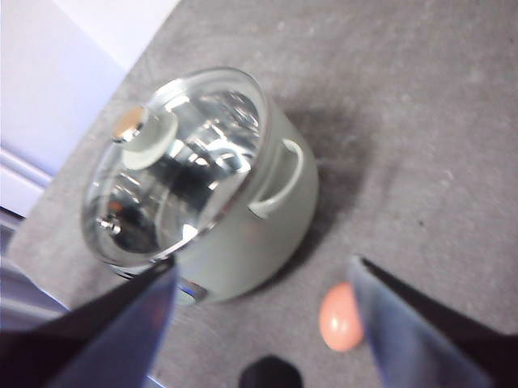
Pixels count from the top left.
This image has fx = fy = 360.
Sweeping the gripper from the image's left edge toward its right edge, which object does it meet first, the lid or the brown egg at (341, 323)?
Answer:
The lid
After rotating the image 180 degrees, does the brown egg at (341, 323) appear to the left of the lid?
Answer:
Yes
